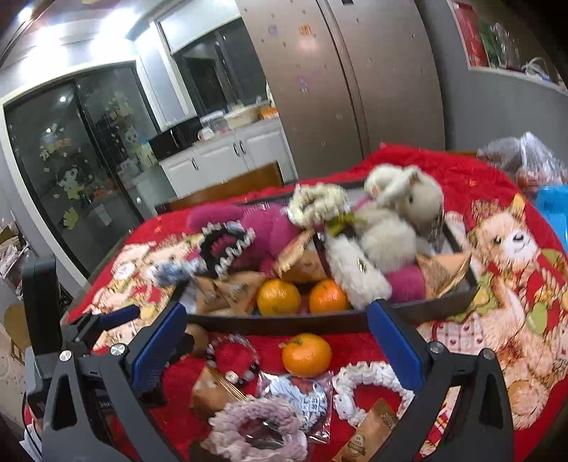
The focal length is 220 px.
the point at 433,189 depth from viewpoint: 17.7 cm
3D dist the point at 201,361 to the point at 352,104: 114.1 cm
the point at 219,100 z distance from camera: 180.8 cm
the point at 308,160 depth from viewpoint: 115.4 cm
closer to camera (the point at 201,361 vs the point at 148,133): the point at 201,361
the point at 148,133 → the point at 219,100 length: 83.5 cm
larger camera distance the point at 352,104 or the point at 190,374: the point at 352,104
